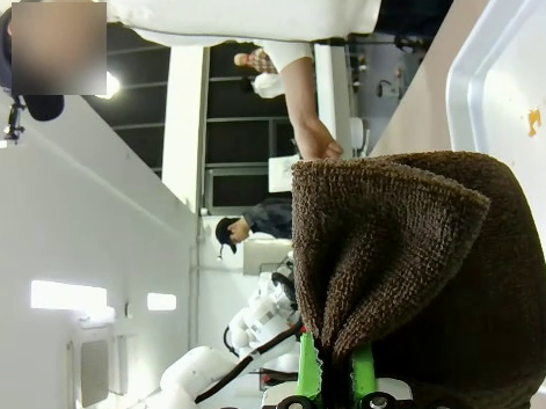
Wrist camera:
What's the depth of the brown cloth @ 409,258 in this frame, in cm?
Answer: The depth is 12 cm.
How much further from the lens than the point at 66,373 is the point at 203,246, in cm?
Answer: Roughly 360 cm farther from the camera.
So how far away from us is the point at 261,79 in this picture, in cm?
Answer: I'd estimate 543 cm.
